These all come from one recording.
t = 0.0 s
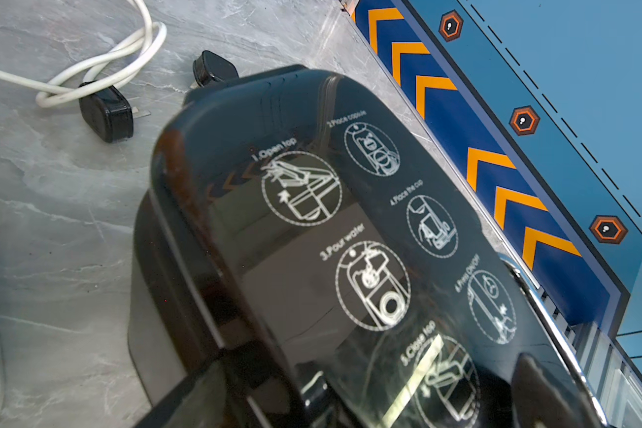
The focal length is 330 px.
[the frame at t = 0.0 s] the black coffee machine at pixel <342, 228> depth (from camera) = 0.101 metres
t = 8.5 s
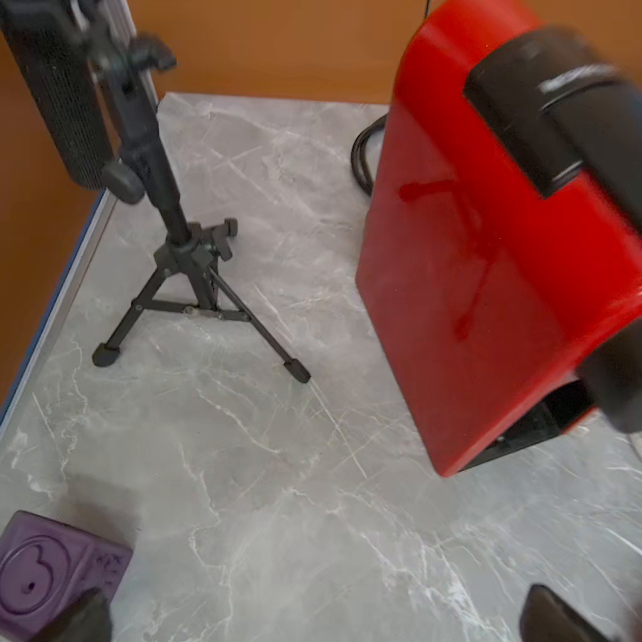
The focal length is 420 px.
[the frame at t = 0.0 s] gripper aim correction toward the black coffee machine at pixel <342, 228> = 0.009 metres to the left, 0.032 metres up
